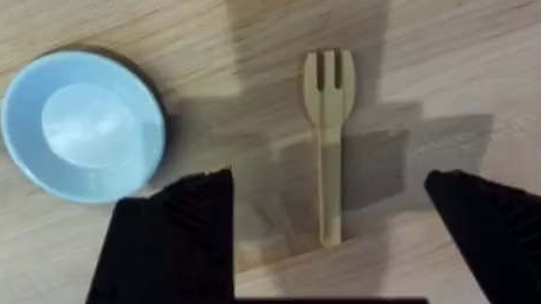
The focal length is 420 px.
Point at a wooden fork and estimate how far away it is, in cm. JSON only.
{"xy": [329, 64], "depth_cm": 20.6}
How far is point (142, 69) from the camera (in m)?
0.208
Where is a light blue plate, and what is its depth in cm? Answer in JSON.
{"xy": [81, 115], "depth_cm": 21.0}
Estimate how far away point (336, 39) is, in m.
0.205
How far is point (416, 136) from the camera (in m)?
0.226
